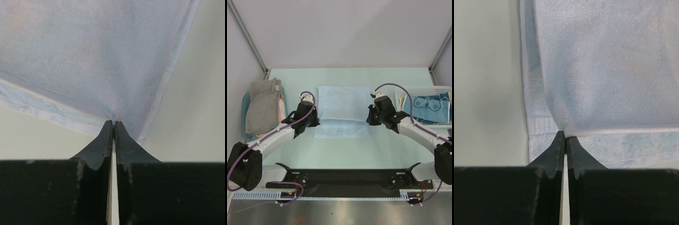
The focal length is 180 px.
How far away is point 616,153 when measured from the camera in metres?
0.24

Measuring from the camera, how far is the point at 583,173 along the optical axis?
0.04 metres

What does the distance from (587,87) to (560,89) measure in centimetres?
3.3

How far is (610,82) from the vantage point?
22.2 centimetres

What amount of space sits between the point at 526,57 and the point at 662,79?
177 mm

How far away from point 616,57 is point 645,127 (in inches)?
3.75

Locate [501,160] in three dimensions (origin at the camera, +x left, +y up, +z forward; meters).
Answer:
(0.074, -0.054, 0.209)

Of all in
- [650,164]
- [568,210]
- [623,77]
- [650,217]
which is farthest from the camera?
[650,164]

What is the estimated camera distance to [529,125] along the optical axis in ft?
0.70

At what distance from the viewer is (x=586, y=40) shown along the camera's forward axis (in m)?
0.21

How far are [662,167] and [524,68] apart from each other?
0.24 metres

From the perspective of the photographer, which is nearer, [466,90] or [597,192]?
[597,192]

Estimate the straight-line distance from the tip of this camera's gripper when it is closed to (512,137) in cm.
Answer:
8.6

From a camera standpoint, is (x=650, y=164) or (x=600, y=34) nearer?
(x=600, y=34)

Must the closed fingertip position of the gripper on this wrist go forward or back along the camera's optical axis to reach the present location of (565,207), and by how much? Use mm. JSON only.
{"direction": "back", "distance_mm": 60}

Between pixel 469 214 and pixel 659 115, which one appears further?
pixel 659 115

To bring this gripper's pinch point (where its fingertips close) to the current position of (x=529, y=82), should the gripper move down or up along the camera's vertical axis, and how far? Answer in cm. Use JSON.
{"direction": "up", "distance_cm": 5.2}

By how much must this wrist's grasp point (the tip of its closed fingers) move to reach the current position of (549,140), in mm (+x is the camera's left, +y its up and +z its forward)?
(19, -14, 70)

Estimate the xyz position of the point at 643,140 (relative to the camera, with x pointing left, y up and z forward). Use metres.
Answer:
(-0.107, -0.039, 0.252)

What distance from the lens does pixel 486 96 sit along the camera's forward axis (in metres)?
0.20

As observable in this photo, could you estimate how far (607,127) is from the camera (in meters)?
0.22

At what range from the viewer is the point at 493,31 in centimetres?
19.4

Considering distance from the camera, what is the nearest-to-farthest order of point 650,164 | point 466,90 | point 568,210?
1. point 568,210
2. point 466,90
3. point 650,164

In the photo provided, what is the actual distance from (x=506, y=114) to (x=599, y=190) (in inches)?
7.42

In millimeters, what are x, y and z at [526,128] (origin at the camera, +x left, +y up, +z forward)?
(46, -19, 213)

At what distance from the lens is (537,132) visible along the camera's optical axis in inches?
8.47
